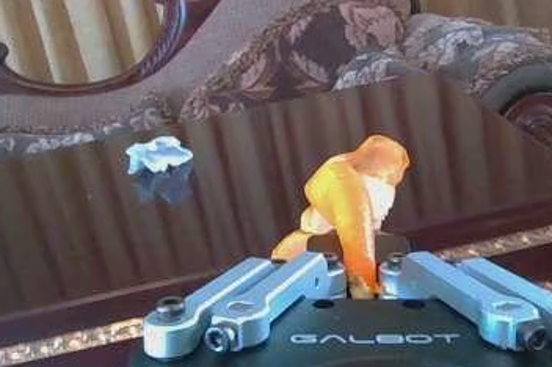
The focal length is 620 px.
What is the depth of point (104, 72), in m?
2.503
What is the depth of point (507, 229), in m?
0.471
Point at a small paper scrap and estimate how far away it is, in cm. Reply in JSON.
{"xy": [162, 154], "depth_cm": 67.7}
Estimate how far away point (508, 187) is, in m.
0.492
